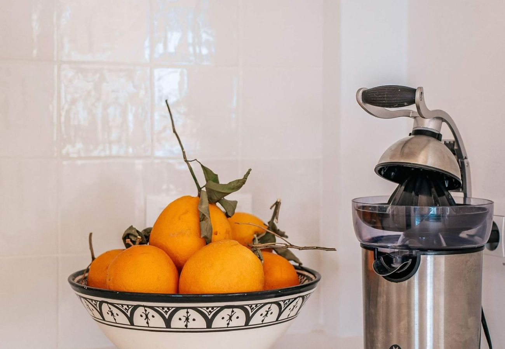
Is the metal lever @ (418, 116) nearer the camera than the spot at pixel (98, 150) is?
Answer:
yes
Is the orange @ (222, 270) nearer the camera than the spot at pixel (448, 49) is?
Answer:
yes
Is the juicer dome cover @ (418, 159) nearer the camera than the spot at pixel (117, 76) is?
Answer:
yes
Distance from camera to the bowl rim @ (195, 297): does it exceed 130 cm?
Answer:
no
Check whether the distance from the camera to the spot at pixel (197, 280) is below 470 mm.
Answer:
no
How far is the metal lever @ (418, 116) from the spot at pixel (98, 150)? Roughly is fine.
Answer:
approximately 20 in
